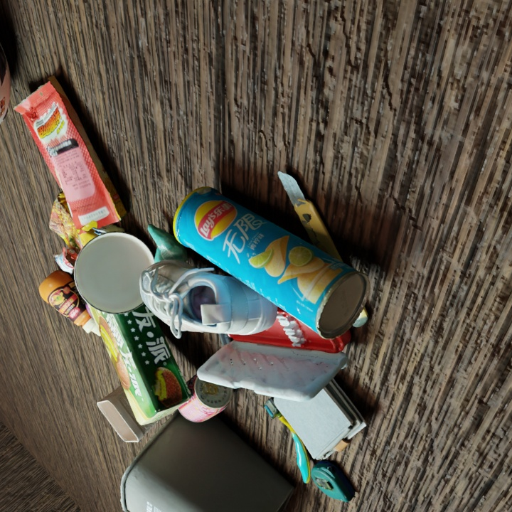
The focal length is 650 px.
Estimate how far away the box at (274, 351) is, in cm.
74.4
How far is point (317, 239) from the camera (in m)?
0.63
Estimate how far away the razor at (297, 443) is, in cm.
90.5
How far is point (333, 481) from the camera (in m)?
0.88
